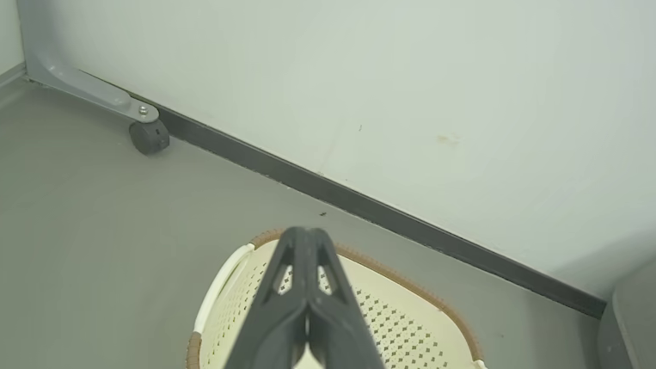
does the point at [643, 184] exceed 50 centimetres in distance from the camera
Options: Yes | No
Yes
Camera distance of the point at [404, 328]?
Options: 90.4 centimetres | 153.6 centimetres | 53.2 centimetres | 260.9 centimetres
53.2 centimetres
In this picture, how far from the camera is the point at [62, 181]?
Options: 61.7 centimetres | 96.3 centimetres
61.7 centimetres
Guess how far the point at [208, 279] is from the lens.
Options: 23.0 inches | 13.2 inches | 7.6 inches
23.0 inches
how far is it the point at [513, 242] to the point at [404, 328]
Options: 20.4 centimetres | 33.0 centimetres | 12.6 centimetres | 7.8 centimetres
33.0 centimetres
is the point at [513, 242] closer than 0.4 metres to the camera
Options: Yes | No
No
